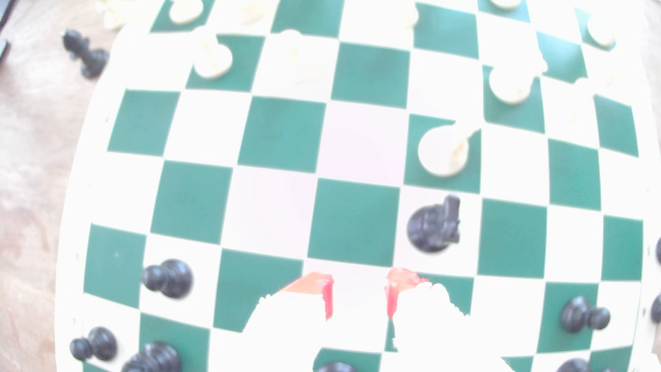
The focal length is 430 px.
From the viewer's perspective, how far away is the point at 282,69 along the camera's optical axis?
196 millimetres

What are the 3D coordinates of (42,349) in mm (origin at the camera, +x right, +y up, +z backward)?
(-172, -87, -157)

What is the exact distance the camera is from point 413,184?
0.184 meters

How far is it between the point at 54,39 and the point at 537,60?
306 millimetres

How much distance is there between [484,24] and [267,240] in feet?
0.527

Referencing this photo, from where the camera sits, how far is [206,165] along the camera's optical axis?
18.3cm

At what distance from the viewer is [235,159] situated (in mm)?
184

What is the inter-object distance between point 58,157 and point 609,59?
0.337 meters

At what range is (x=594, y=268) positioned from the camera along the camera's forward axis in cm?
17.8

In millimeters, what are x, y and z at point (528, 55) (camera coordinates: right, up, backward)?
(100, 77, -204)

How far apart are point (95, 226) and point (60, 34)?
0.146 metres

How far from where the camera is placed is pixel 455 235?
0.472ft

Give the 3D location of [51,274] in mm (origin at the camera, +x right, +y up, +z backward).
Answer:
(-158, -42, -167)

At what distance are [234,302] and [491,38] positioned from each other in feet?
0.607

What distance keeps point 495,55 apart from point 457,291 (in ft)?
0.407

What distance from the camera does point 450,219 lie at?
0.144m

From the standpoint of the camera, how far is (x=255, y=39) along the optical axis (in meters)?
0.200

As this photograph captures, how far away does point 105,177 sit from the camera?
179 millimetres
